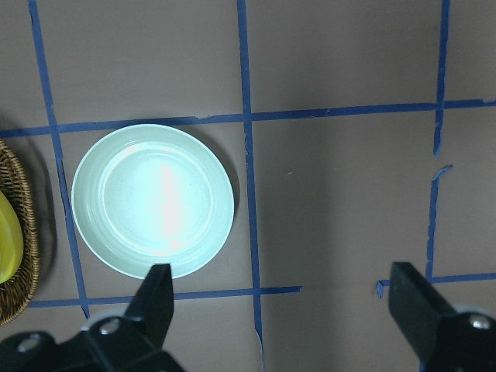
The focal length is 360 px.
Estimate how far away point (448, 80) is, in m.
0.443
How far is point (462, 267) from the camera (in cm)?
50.2
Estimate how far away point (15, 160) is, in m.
0.417
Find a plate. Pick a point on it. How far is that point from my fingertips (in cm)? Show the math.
Where the fingertips would meet: at (280, 272), depth ≈ 15.9 cm
Plate: at (152, 199), depth ≈ 46.1 cm
Forward = object depth - fingertip depth = 46.1 - 15.9 = 30.2 cm
Right of the fingertips ≈ -14.1 cm
Down from the fingertips ≈ -2.0 cm
Distance = sqrt(forward^2 + right^2 + down^2) = sqrt(30.2^2 + (-14.1)^2 + (-2.0)^2) = 33.4 cm
